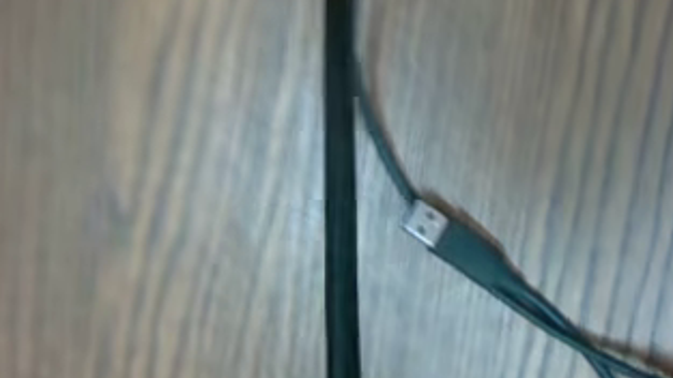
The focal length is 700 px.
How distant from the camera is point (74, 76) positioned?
27.3cm

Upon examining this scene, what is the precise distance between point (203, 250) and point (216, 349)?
0.04 metres

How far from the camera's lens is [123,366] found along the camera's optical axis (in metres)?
0.29

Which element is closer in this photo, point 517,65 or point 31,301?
point 517,65

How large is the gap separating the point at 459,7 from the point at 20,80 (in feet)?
0.57

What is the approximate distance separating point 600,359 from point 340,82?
137 mm

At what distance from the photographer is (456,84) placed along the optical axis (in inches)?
9.65

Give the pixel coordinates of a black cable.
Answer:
(342,175)

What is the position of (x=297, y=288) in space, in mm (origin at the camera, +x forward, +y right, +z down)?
(269, -15, 38)

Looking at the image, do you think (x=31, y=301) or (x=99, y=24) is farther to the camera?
(x=31, y=301)

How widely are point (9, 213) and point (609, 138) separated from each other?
0.771ft

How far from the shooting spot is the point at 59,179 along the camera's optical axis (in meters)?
0.28

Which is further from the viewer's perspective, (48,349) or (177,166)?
(48,349)

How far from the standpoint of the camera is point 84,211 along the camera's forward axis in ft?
0.92

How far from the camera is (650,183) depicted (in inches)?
9.36

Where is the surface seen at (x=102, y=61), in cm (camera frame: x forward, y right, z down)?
(27.0, -9.0, -4.9)

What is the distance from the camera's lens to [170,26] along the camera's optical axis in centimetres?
26.2

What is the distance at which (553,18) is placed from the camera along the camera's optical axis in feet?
0.77
